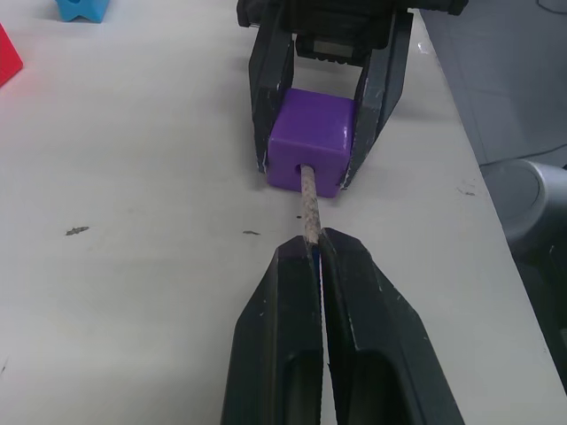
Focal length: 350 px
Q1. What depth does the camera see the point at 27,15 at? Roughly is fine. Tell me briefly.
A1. Somewhere near 8 inches.

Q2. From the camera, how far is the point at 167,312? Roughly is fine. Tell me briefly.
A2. 5 inches.

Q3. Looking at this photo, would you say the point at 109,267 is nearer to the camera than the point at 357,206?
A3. yes

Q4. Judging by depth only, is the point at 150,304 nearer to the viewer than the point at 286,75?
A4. yes

